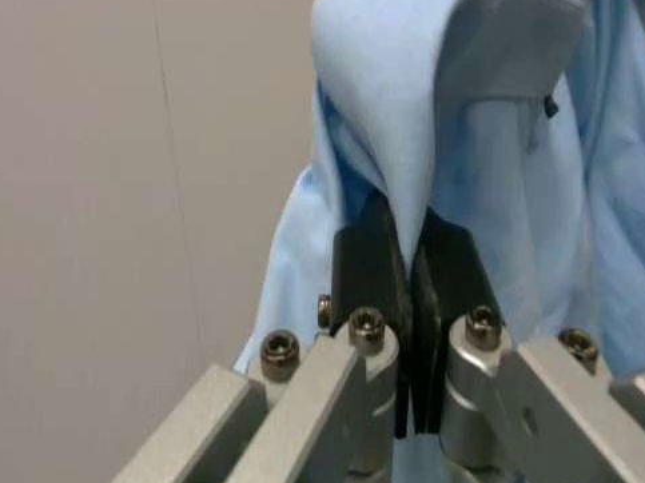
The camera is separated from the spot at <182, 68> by 58.7 centimetres.
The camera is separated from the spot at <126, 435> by 59.2 centimetres.
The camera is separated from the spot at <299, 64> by 65.8 centimetres.
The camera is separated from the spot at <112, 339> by 57.6 centimetres.
